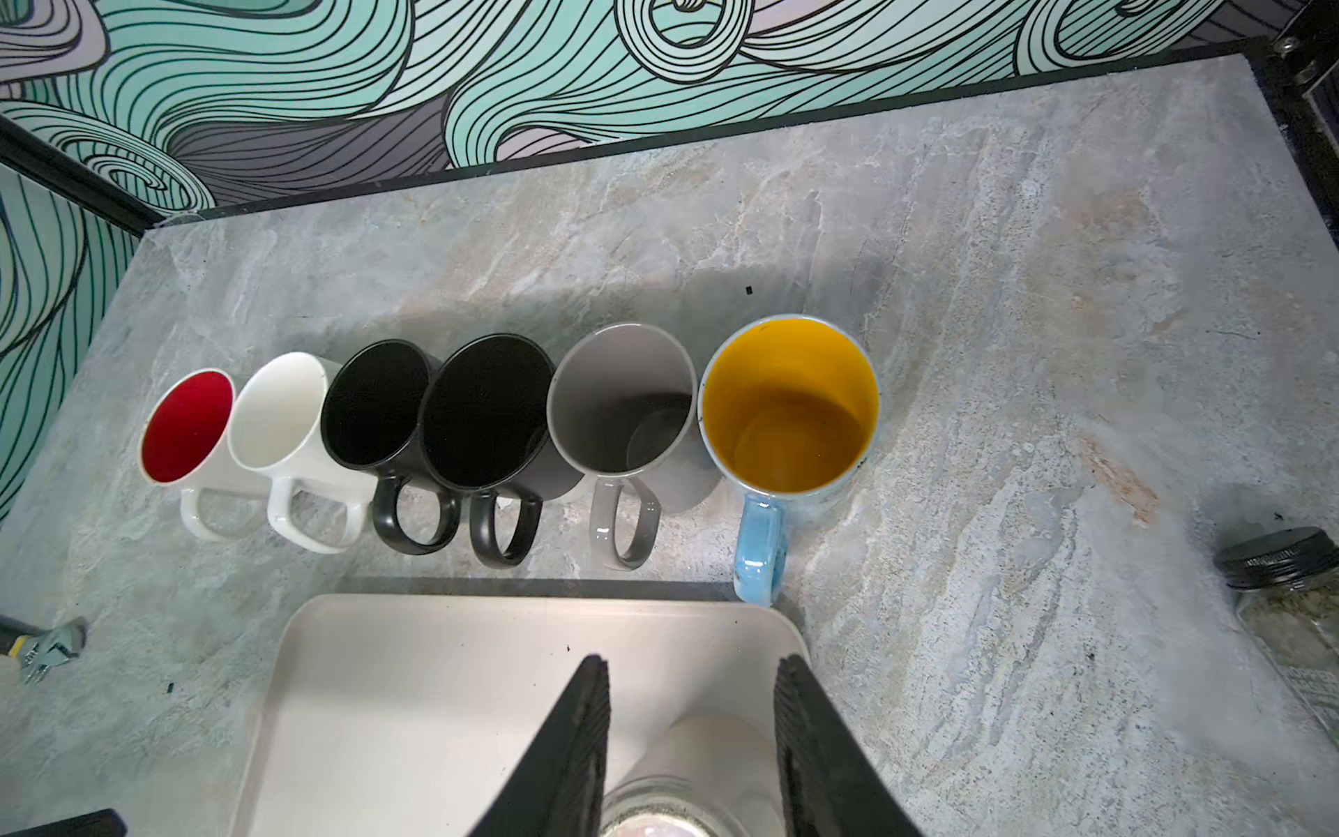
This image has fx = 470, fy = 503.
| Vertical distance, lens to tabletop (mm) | 322 |
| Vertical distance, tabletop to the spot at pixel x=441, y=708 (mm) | 0 |
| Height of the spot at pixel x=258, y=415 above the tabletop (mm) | 75 |
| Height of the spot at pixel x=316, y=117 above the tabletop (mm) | 58 |
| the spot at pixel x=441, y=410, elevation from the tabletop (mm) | 91 |
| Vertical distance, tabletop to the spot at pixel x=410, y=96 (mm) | 58 |
